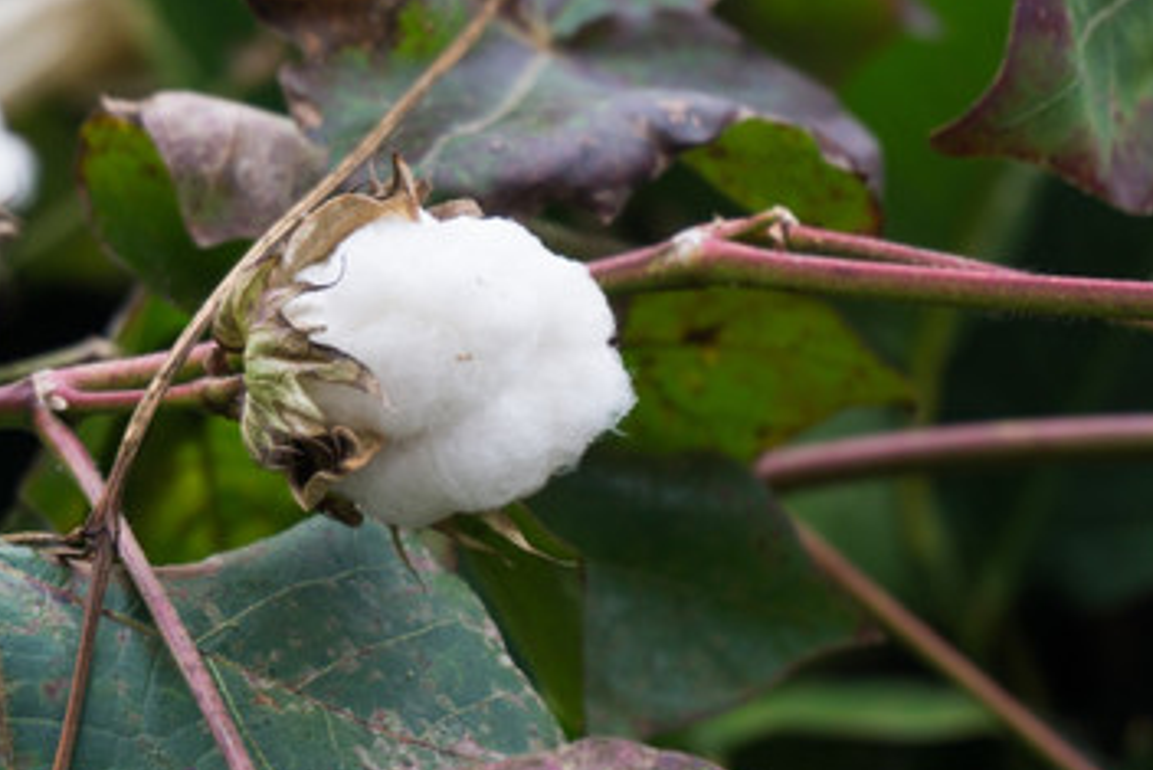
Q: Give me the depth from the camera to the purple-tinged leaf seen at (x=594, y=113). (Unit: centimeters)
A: About 48.8 centimeters.
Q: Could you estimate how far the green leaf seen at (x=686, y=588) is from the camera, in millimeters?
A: Its depth is about 522 millimeters.
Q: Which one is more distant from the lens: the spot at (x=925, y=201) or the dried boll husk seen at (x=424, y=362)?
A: That's the spot at (x=925, y=201).
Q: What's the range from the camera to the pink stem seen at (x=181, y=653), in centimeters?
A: It's 40.2 centimeters away.
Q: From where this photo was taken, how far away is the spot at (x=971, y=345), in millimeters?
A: Looks like 754 millimeters.
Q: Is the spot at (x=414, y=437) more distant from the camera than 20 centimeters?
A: Yes
